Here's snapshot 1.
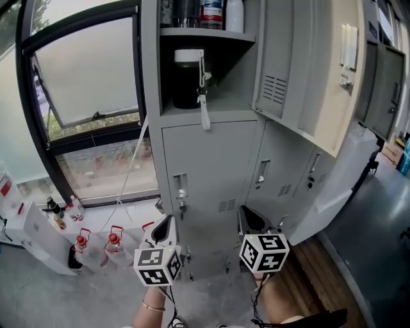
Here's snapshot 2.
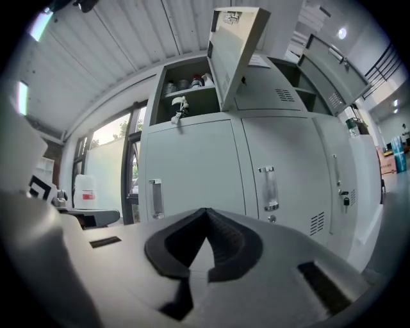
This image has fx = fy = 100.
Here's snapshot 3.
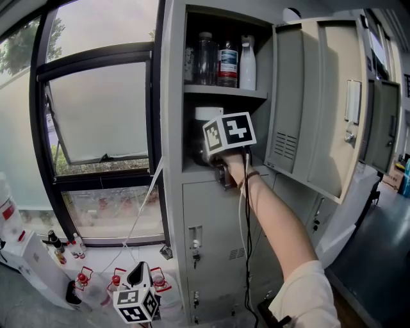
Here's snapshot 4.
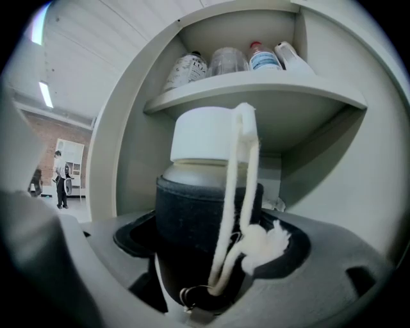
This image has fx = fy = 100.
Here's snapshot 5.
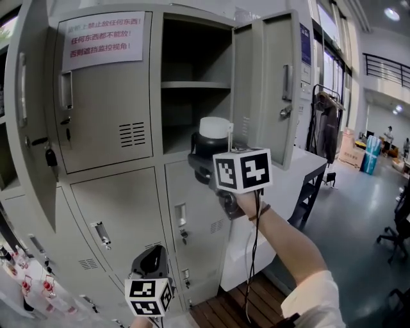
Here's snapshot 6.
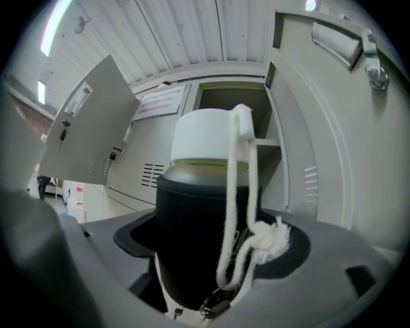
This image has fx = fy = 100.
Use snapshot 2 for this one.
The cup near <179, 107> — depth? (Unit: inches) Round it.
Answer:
13 inches
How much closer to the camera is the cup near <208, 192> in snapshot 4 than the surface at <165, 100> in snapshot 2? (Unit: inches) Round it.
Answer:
13 inches
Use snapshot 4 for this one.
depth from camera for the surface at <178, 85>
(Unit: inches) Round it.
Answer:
4 inches
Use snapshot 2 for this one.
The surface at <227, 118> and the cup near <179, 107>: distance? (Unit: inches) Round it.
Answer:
8 inches
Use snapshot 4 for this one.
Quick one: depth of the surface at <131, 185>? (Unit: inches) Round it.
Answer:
4 inches
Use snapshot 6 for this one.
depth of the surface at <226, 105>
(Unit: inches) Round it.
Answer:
15 inches
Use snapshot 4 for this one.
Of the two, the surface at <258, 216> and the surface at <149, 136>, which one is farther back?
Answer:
the surface at <149, 136>
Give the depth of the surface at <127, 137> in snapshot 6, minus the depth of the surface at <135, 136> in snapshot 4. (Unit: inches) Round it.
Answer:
7 inches
